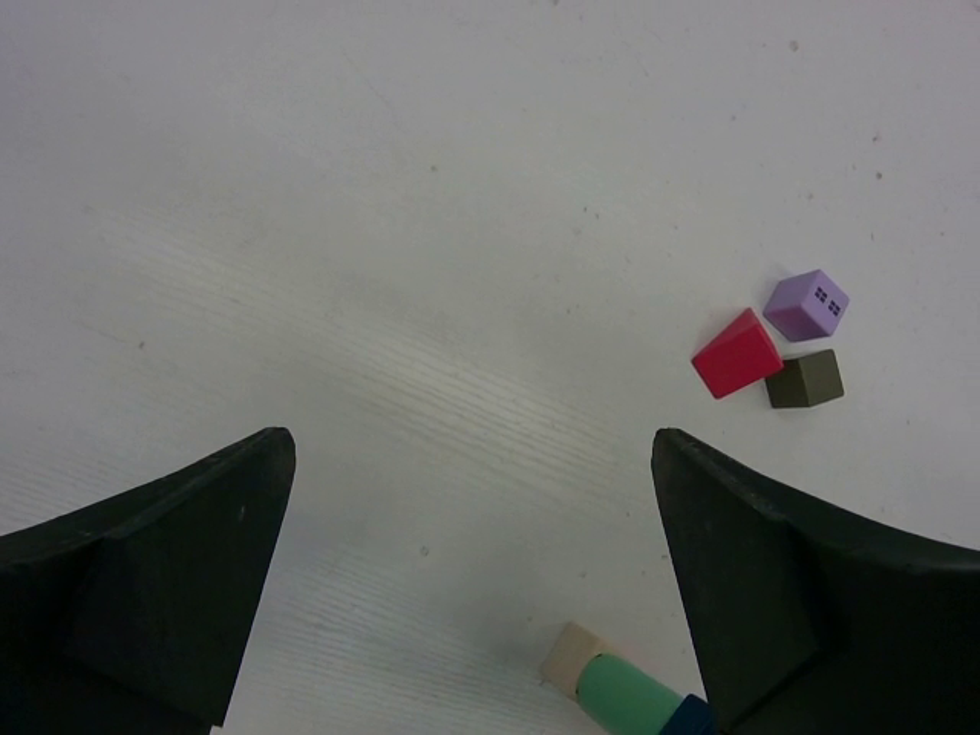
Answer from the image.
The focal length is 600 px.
Input: How far is the red block at (740, 356) from where the picture was taken (cm)? A rough figure will do. Digits only.
Output: 33
Input: How far is the purple cube at (807, 305) from where the picture was taken (cm)? A rough figure will do. Digits only.
Output: 34
Input: How far is the dark olive cube at (807, 382) from where the picture was taken (cm)? A rough figure will do. Digits only.
Output: 34
Input: left shift needed to align gripper with the red block at (740, 356)?
Output: no
Input: How far must I translate sideways so my jaws align with the purple cube at (807, 305) (cm)? A rough figure will do. Digits only. Use signs: + is left.
Output: -19
Input: Which way should I jog the tool to line it up with the dark olive cube at (807, 382), left or right?
Output: right
